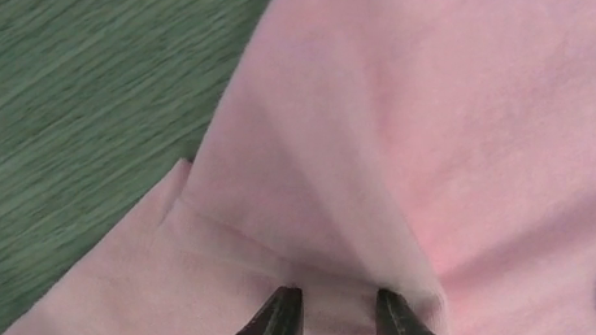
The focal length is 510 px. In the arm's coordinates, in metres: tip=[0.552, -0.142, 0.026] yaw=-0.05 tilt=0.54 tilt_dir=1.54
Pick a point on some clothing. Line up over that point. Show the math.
Clothing: at (470, 108)
Where the gripper would land: (338, 293)
Offset right in the picture ≈ 0.034 m
Offset up in the picture ≈ 0.054 m
Picture right, in the arm's axes = (cos(yaw), sin(yaw)) = (cos(-0.05), sin(-0.05)) = (0.999, -0.050)
Picture up, in the arm's axes = (-sin(yaw), cos(yaw)) = (0.050, 0.999)
Move = offset right × picture right + offset up × picture up = 0.034 × (0.999, -0.050) + 0.054 × (0.050, 0.999) = (0.037, 0.052) m
Target = tip + move = (0.552, -0.142) + (0.037, 0.052) = (0.589, -0.090) m
Length of the move = √(0.037² + 0.052²) = 0.064 m
Lined up before moving (within 0.02 m)? 0.064 ≥ 0.02, so no
